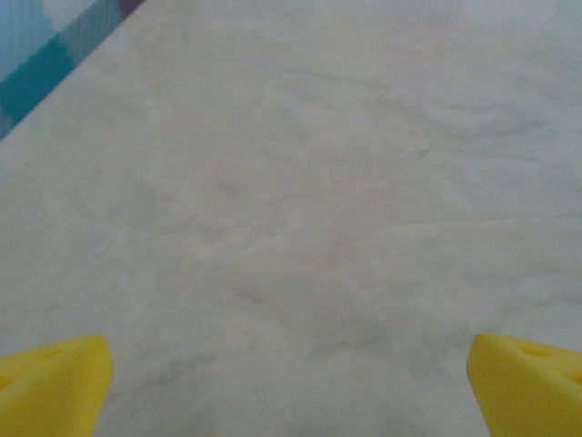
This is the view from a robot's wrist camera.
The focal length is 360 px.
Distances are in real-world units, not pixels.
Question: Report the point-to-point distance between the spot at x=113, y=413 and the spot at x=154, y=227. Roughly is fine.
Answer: About 86 millimeters.

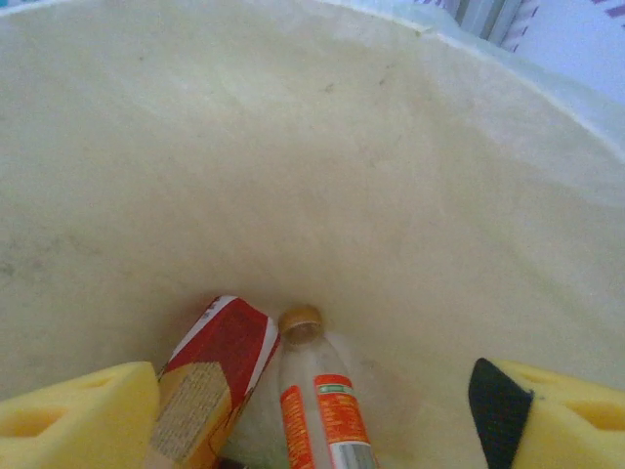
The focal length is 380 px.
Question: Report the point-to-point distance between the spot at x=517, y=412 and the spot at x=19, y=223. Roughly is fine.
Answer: About 179 millimeters.

